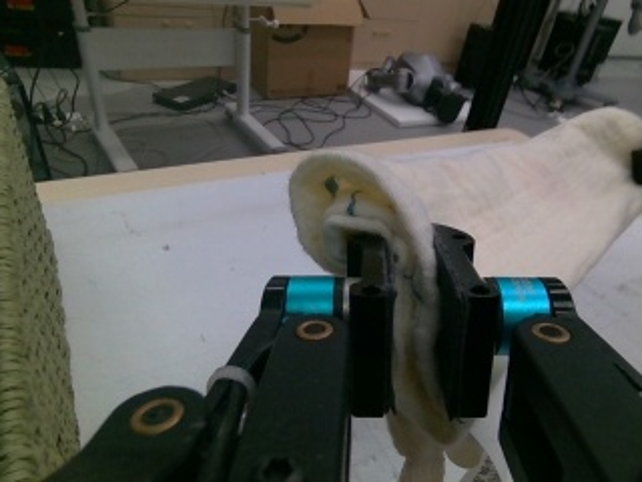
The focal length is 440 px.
> How much further from the camera does the spot at pixel (570,27) appear to be than the cloth located at (540,197)?
approximately 288.6cm
> Quick one: the spot at pixel (11,448) or the spot at pixel (530,191), which is farther out from the camera?
the spot at pixel (530,191)
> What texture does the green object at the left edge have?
Woven, like basketwork
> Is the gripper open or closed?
Mostly closed, pinching fabric
> Tell me which of the spot at pixel (512,370) and the spot at pixel (538,268) is more distant from the lens.
the spot at pixel (538,268)
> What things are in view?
A black gripper with blue parts, a cream cloth, a white table with a wooden edge, a green woven container, a cardboard box, cables and some equipment on the floor.
> Guess how far the spot at pixel (602,161) is from the lens.
approximately 24.6cm
